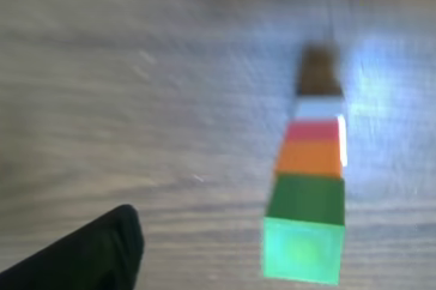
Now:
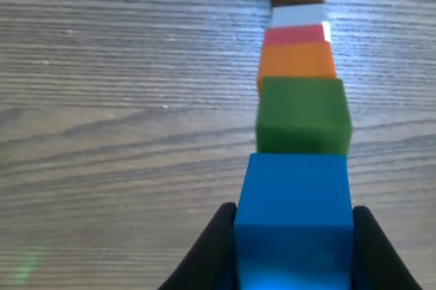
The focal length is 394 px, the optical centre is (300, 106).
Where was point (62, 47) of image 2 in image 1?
[118, 122]
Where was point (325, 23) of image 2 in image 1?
[340, 118]
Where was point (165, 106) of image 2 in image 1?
[200, 178]
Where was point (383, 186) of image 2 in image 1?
[400, 269]
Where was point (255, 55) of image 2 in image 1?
[280, 139]
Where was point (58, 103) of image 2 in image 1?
[108, 169]
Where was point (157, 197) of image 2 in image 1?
[184, 260]
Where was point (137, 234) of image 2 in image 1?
out of view
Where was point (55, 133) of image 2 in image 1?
[103, 194]
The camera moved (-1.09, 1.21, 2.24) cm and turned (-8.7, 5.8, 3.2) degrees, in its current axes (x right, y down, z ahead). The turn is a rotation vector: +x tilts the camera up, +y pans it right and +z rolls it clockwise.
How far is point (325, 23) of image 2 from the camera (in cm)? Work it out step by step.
Match in image 1: (340, 118)
Lens distortion: small
Corrected for the turn = (340, 118) rotated by (8.7, -5.8, -3.2) degrees = (299, 57)
Parallax in y = 57 − 23 = 34 px
Pixels from centre = 57 − 106 = -49 px
Depth = (focal length × move down − pixels from centre × move ahead) ÷ parallax = (394 × 1.21 − (-49) × 2.24) ÷ 34 = (476.74 − (-109.76)) ÷ 34 = 586.5 ÷ 34 = 17.2 cm
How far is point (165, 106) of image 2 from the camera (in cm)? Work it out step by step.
Match in image 1: (200, 178)
Lens distortion: small
Corrected for the turn = (200, 178) rotated by (8.7, -5.8, -3.2) degrees = (161, 125)
Parallax in y = 125 − 106 = 19 px
Pixels from centre = 125 − 106 = 19 px
Depth = (focal length × move down − pixels from centre × move ahead) ÷ parallax = (394 × 1.21 − 19 × 2.24) ÷ 19 = (476.74 − 42.56) ÷ 19 = 434.18 ÷ 19 = 22.9 cm
